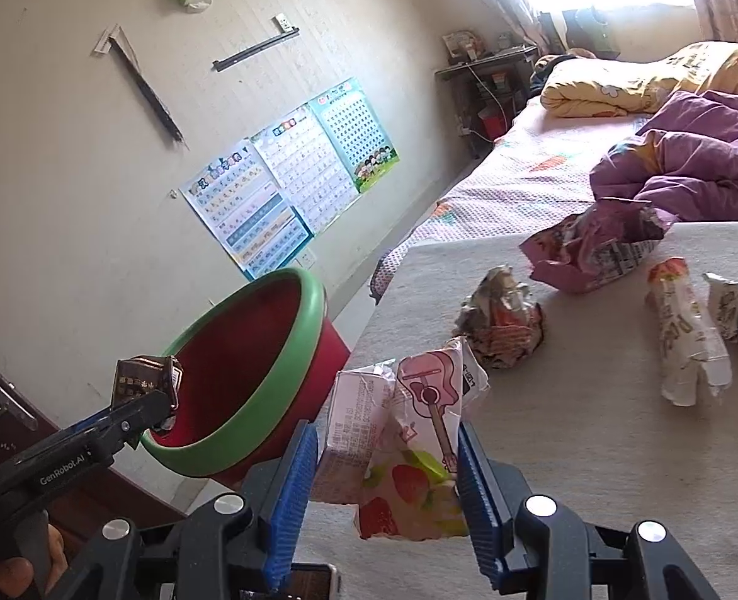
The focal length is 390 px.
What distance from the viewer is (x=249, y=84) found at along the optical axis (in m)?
1.53

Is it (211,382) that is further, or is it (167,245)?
(167,245)

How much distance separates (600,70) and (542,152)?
2.204 ft

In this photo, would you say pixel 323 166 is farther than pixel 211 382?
Yes

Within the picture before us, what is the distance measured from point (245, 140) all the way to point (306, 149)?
333 millimetres

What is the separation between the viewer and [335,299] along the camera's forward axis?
2.00m

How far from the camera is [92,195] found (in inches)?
44.86

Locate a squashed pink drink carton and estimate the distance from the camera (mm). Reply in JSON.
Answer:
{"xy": [401, 436], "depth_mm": 112}

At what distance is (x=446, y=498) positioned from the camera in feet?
0.33

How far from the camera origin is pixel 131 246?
4.191ft

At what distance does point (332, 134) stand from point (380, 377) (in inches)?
78.13

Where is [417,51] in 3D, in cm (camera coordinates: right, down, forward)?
(31.3, -173.6, 227.6)

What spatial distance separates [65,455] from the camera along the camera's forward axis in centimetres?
12.6

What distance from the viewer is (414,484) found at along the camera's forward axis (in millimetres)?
106

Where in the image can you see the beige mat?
[697,512]

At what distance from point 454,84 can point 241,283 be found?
7.083 feet

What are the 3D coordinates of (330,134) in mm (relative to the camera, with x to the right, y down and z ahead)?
(-204, -862, 1882)

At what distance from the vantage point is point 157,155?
1.30 metres

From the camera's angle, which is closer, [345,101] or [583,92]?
[583,92]
